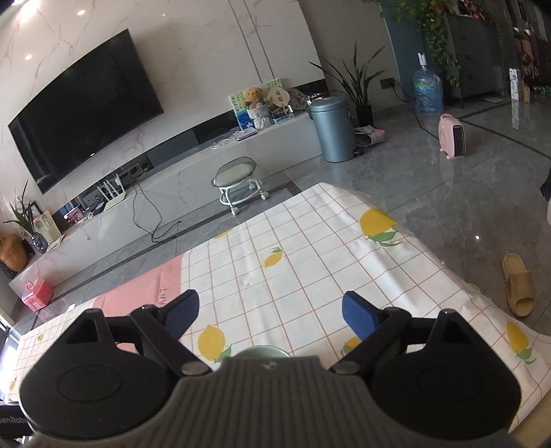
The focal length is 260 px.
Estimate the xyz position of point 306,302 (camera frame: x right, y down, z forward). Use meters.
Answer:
(0.051, 0.102, 0.364)

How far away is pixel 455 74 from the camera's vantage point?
1.55 m

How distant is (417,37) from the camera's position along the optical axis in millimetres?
1543

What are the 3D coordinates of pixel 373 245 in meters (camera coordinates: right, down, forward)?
(0.166, 0.022, 0.396)

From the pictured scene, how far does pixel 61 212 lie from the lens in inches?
63.57

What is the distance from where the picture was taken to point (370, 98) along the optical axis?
1834mm

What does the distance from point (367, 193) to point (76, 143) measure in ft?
6.15

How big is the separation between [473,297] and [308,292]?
0.25 m

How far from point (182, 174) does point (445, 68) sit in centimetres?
242.1

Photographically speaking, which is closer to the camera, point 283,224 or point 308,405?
point 308,405

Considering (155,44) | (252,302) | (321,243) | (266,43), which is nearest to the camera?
(252,302)

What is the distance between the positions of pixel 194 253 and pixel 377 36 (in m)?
2.21

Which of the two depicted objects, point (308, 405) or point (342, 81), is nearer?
point (308, 405)

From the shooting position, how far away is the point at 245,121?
5.526ft

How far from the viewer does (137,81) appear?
49.98 inches

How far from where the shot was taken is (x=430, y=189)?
1073 mm

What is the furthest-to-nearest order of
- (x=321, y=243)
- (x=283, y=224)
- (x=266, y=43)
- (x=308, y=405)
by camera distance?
1. (x=266, y=43)
2. (x=283, y=224)
3. (x=321, y=243)
4. (x=308, y=405)

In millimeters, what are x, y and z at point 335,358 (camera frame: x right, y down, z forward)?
(78, 153, 281)

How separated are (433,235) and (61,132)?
223.4 cm

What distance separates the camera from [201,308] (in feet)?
1.38

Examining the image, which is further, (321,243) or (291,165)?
(291,165)

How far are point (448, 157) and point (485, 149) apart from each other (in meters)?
0.35

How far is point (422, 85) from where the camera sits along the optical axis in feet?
5.44
